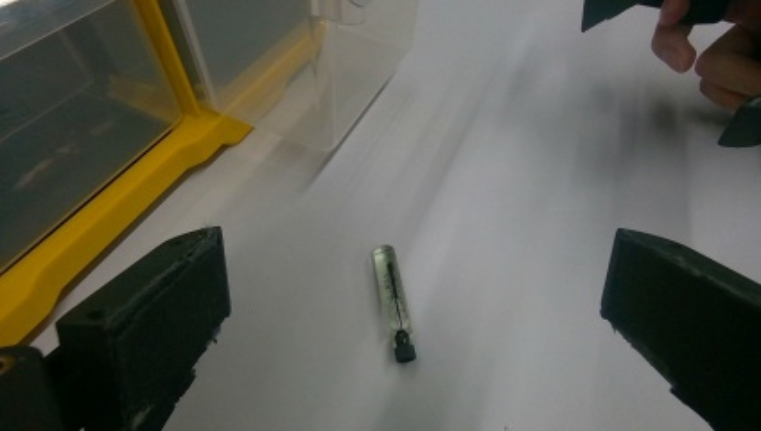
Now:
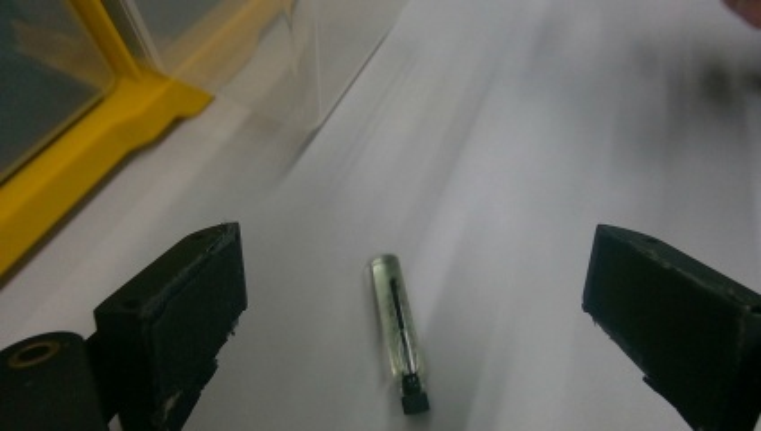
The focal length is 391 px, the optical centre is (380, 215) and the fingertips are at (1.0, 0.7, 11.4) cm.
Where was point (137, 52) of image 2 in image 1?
[200, 96]
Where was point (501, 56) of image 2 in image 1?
[483, 97]
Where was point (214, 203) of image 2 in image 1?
[250, 211]
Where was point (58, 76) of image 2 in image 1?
[139, 114]
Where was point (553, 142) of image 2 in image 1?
[524, 163]
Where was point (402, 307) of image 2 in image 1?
[396, 283]
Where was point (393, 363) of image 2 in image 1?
[390, 325]
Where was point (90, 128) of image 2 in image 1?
[163, 151]
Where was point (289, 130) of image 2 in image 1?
[311, 152]
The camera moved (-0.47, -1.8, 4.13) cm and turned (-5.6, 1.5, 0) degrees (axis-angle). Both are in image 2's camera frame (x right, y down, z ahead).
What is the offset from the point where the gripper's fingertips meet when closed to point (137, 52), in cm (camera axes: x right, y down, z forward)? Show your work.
In image 1: (200, 96)
Lens distortion: small
With the camera's turn undone = (200, 96) rotated by (5.6, -1.5, 0) degrees = (181, 51)
Disparity in x = 181 - 137 = 44 px
Pixels from centre = 181 - 380 = -199 px
Depth = (focal length * move right - pixels from centre * move ahead) / disparity = (391 * (-0.47) - (-199) * 4.13) / 44 = (-183.77 - (-821.87)) / 44 = 638.1 / 44 = 14.5 cm
Right of the camera = (x - centre x) * depth / focal length = (137 - 380) * 14.5 / 391 = -9.0 cm
Down from the camera = (y - centre y) * depth / focal length = (52 - 215) * 14.5 / 391 = -6.0 cm
From the fingertips = (right, down, depth) - fingertips = (-9.0, -6.0, 14.5) - (1.0, 0.7, 11.4) = (-10.0, -6.7, 3.1) cm
Would the fingertips close on that exact spot? no
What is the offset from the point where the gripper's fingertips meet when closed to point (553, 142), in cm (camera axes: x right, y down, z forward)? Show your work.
In image 1: (524, 163)
Lens distortion: small
With the camera's turn undone = (524, 163) rotated by (5.6, -1.5, 0) degrees = (515, 124)
Disparity in x = 515 - 553 = -38 px
Pixels from centre = 515 - 380 = 135 px
Depth = (focal length * move right - pixels from centre * move ahead) / disparity = (391 * (-0.47) - 135 * 4.13) / (-38) = (-183.77 - 557.55) / (-38) = -741.32 / (-38) = 19.5 cm
Right of the camera = (x - centre x) * depth / focal length = (553 - 380) * 19.5 / 391 = 8.6 cm
Down from the camera = (y - centre y) * depth / focal length = (142 - 215) * 19.5 / 391 = -3.6 cm
From the fingertips = (right, down, depth) - fingertips = (8.6, -3.6, 19.5) - (1.0, 0.7, 11.4) = (7.6, -4.3, 8.1) cm
Would the fingertips close on that exact spot? no
